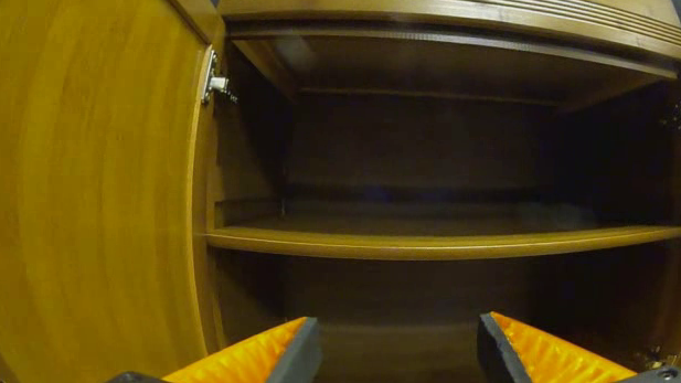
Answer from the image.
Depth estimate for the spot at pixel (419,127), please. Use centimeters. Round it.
64 centimeters
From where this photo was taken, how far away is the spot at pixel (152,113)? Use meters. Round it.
0.21 meters
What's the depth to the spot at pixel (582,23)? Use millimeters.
268 millimeters
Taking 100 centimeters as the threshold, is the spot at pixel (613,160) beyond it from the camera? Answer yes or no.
No
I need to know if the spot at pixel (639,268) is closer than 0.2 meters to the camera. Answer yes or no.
No
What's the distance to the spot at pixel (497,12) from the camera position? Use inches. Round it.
11 inches
